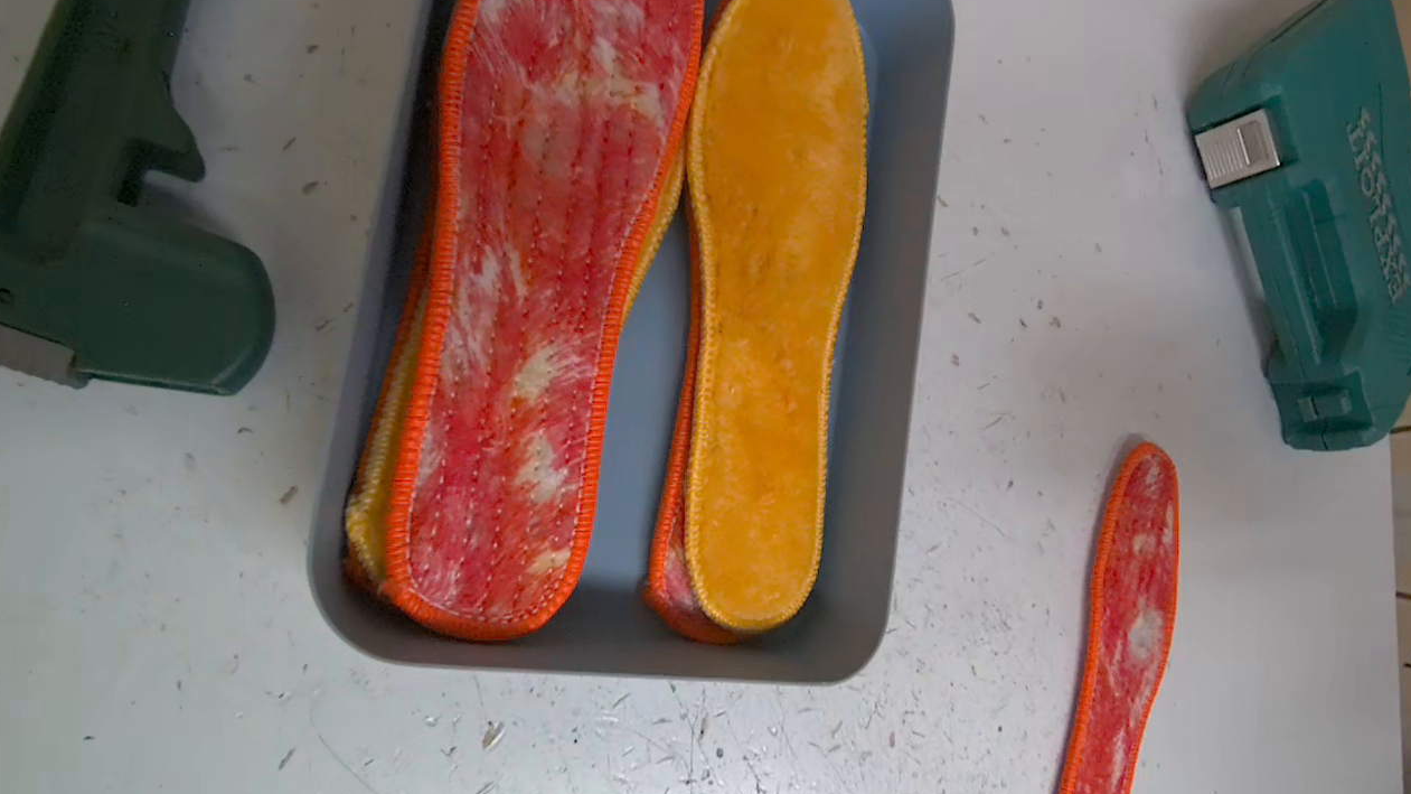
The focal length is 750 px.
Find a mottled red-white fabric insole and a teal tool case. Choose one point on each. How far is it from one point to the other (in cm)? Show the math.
Mottled red-white fabric insole: at (1137, 548), depth ~ 41.8 cm
Teal tool case: at (1301, 119), depth ~ 43.4 cm
Offset in the image plane ~ 25.3 cm
Depth offset = 43.4 - 41.8 = 1.6 cm
Total distance = sqrt(offset in the image plane**2 + depth offset**2) = sqrt(25.3**2 + 1.6**2) = 25.4 cm
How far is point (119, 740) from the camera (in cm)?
19.5
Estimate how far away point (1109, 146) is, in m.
0.424
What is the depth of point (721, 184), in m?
0.266
